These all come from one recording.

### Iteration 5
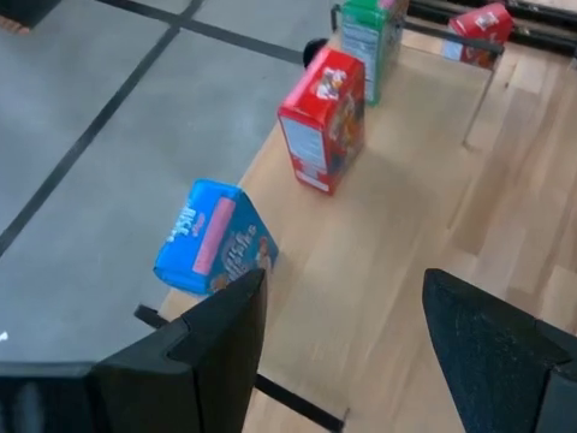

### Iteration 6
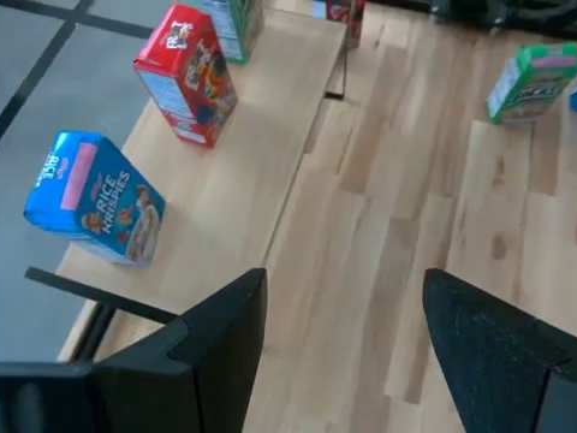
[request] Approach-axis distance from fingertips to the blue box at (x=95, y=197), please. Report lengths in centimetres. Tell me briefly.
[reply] To be level with the blue box at (x=95, y=197), the gripper must still advance 18.6 centimeters.
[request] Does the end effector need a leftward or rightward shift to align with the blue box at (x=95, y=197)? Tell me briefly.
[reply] Aligning the TCP with the blue box at (x=95, y=197) requires a shift to the left.
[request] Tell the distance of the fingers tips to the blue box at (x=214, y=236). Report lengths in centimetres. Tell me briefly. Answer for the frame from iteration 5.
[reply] The gap between the jaw tips and the blue box at (x=214, y=236) is about 16.6 centimeters.
